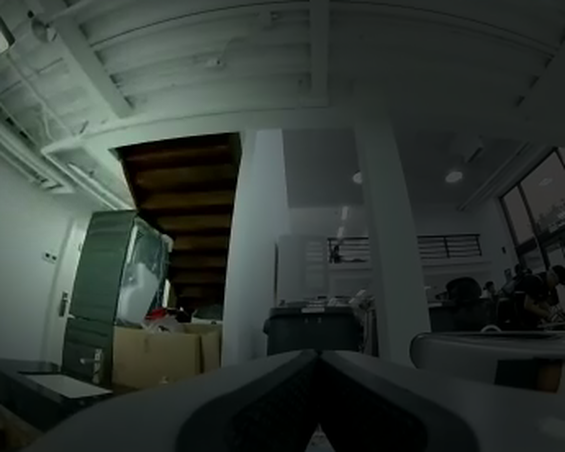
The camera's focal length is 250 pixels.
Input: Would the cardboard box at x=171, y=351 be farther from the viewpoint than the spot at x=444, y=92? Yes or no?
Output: no
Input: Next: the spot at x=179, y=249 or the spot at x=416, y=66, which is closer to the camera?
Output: That's the spot at x=416, y=66.
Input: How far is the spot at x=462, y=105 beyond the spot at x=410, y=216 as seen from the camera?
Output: 0.36 m farther.
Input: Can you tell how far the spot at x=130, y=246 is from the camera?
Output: The depth is 1.66 m.
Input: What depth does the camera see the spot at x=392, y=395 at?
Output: Looks like 0.06 m.
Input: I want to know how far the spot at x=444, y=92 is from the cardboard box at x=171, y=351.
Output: About 2.51 m apart.
